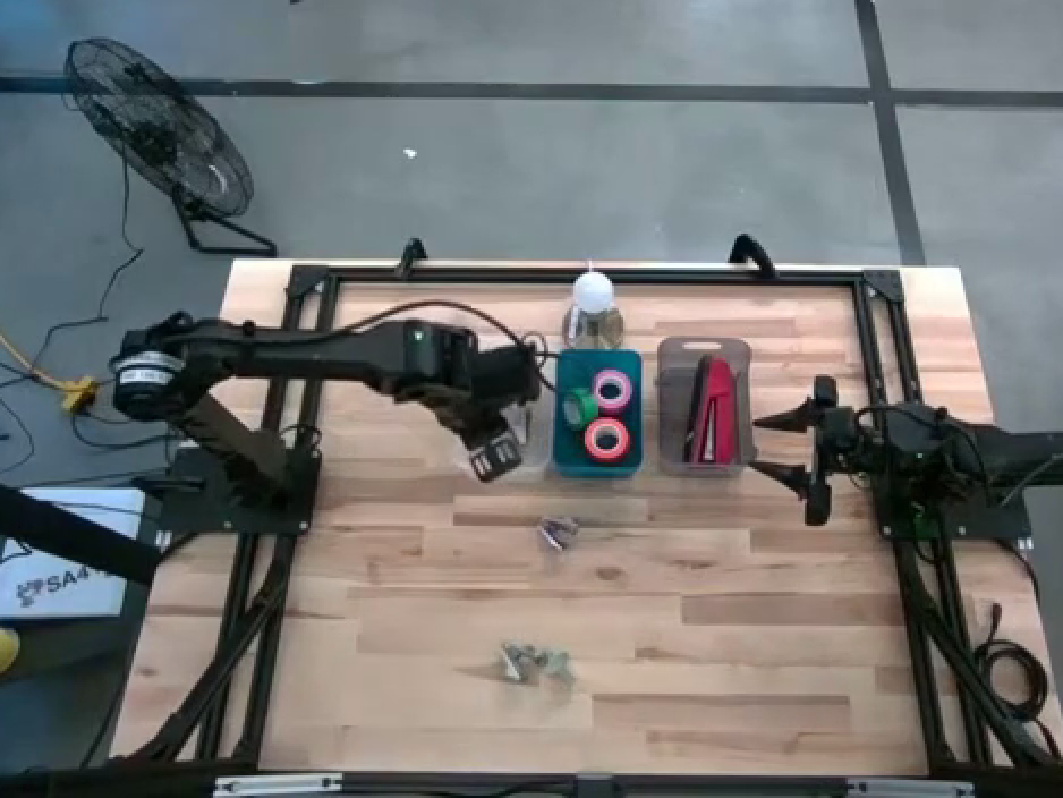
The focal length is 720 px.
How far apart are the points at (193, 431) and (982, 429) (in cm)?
89.9
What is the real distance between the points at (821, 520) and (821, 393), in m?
0.160
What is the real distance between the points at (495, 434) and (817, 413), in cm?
40.7
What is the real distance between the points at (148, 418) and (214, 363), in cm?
10.6
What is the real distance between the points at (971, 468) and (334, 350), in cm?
71.7
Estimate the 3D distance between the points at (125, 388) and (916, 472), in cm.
85.2
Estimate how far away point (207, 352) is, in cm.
64.6
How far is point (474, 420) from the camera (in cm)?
84.6
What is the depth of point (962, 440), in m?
0.854
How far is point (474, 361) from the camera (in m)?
0.756
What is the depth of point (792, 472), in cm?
89.1
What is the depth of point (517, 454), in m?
0.852
